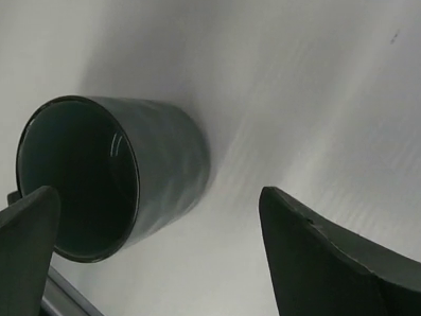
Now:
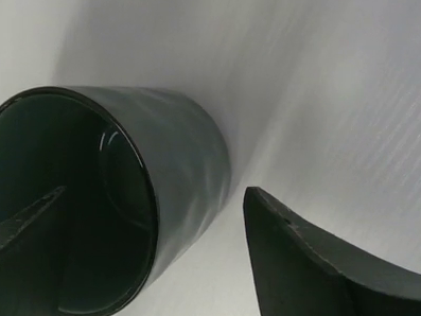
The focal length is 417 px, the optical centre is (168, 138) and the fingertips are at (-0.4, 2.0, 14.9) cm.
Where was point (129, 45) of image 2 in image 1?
[137, 67]
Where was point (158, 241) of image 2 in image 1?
[139, 207]
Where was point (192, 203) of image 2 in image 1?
[170, 183]
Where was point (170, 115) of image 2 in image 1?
[159, 120]
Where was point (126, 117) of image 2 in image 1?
[125, 120]
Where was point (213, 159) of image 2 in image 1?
[192, 151]
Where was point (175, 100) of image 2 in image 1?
[166, 109]
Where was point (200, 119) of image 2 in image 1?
[185, 123]
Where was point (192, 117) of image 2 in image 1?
[178, 121]
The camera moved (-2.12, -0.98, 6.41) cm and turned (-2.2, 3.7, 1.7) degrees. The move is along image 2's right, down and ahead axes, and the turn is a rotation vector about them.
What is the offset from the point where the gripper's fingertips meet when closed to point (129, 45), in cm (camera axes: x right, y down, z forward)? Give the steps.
Match in image 1: (137, 67)
Lens distortion: small
Without the rotation = (137, 67) rotated by (2.2, -3.7, -1.7) degrees = (107, 51)
Shift in x = 107 - 129 = -22 px
Pixels from centre = 107 - 168 = -61 px
Depth = (focal length * move right - pixels from centre * move ahead) / shift = (417 * (-2.12) - (-61) * 6.41) / (-22) = (-884.04 - (-391.01)) / (-22) = -493.03 / (-22) = 22.4 cm
Right of the camera = (x - centre x) * depth / focal length = (129 - 168) * 22.4 / 417 = -2.1 cm
Down from the camera = (y - centre y) * depth / focal length = (45 - 138) * 22.4 / 417 = -5.0 cm
From the fingertips = (right, down, depth) - fingertips = (-2.1, -5.0, 22.4) - (-0.4, 2.0, 14.9) = (-1.7, -7.0, 7.5) cm
Is that point where the fingertips would close? no
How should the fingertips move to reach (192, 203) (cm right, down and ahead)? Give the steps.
Match in image 1: (170, 183)
Lens distortion: small
Without the rotation = (170, 183) rotated by (2.2, -3.7, -1.7) degrees = (144, 167)
Shift in x = 144 - 192 = -48 px
Pixels from centre = 144 - 168 = -24 px
Depth = (focal length * move right - pixels from centre * move ahead) / shift = (417 * (-2.12) - (-24) * 6.41) / (-48) = (-884.04 - (-153.84)) / (-48) = -730.2 / (-48) = 15.2 cm
Right of the camera = (x - centre x) * depth / focal length = (192 - 168) * 15.2 / 417 = 0.9 cm
Down from the camera = (y - centre y) * depth / focal length = (203 - 138) * 15.2 / 417 = 2.4 cm
From the fingertips = (right, down, depth) - fingertips = (0.9, 2.4, 15.2) - (-0.4, 2.0, 14.9) = (1.3, 0.4, 0.3) cm
Is that point where the fingertips would close? yes
